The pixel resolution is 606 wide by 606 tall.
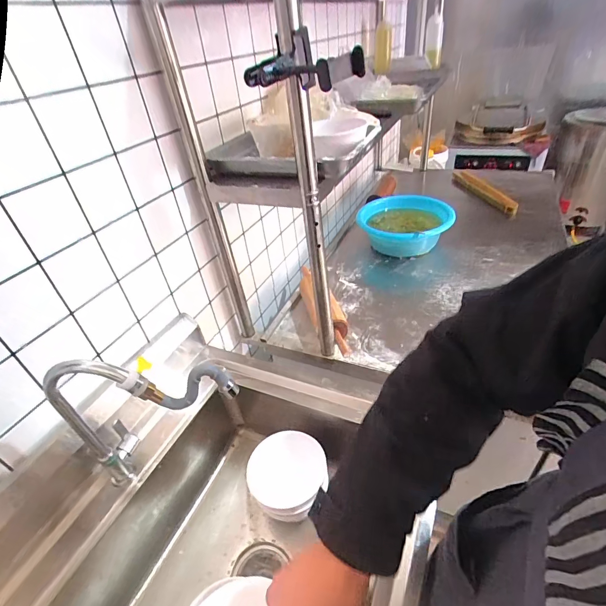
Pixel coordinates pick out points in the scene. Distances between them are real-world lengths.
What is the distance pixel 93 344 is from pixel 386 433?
56.3cm

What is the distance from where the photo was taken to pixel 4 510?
70.5cm

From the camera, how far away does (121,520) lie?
61.1 cm

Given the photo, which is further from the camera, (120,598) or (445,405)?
(120,598)

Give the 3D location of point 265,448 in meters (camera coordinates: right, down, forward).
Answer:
(-0.075, 0.290, 0.704)

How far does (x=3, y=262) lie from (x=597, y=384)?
0.680 m

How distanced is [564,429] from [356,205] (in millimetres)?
1851

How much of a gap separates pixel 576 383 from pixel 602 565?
9.9 centimetres

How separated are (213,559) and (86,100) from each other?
0.842 meters

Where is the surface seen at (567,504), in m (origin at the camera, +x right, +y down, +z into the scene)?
(0.177, 0.135, 0.237)

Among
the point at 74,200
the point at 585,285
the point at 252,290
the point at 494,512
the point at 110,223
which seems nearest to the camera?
the point at 585,285

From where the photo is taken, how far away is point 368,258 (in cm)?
134.0

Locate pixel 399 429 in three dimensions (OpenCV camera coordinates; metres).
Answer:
(0.095, 0.123, 0.346)

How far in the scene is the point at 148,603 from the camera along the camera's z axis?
0.647 m

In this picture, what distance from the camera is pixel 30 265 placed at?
0.536 metres

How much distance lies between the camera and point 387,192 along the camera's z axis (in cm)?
213.7

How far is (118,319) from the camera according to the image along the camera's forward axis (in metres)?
0.693

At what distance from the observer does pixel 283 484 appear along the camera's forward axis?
65.4 cm

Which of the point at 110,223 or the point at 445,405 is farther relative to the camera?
the point at 110,223

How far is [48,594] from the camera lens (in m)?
0.510

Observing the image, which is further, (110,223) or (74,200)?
(110,223)

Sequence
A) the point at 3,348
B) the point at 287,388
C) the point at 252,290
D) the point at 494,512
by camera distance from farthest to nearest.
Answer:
the point at 252,290, the point at 287,388, the point at 3,348, the point at 494,512

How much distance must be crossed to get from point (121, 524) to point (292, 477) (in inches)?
11.95
